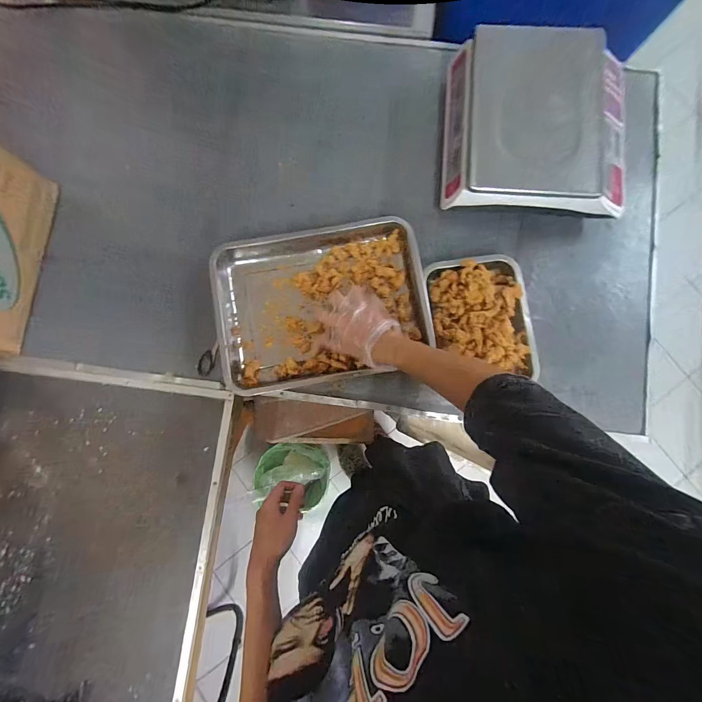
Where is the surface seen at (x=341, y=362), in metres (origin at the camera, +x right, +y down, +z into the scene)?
(-0.017, 0.022, 0.625)

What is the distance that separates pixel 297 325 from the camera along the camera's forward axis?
25.86 inches

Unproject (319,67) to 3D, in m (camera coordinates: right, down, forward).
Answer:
(-0.072, -0.641, 0.752)

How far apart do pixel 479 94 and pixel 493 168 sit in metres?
0.136

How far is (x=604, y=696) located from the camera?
0.183m

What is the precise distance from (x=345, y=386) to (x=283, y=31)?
0.837 m

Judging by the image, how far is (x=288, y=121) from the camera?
0.696 m

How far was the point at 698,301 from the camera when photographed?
1.428m

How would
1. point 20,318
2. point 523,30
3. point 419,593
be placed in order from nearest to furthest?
point 419,593
point 523,30
point 20,318

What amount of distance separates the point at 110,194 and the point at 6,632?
0.851m

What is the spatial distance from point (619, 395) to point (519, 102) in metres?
0.568

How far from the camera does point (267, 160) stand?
689 mm

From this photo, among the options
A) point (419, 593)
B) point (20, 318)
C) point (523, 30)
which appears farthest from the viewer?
point (20, 318)

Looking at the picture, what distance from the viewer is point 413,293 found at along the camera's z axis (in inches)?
25.64

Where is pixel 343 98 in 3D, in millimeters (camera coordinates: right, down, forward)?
(-16, -555, 731)

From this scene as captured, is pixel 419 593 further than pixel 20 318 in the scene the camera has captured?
No

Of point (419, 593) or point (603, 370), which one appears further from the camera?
point (603, 370)

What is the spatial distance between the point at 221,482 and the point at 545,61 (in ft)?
3.169

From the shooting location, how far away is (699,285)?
1437 millimetres

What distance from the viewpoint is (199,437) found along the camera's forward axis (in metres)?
0.638

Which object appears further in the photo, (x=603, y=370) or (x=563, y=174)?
(x=603, y=370)

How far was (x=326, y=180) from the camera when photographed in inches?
27.29

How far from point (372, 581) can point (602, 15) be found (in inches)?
45.85
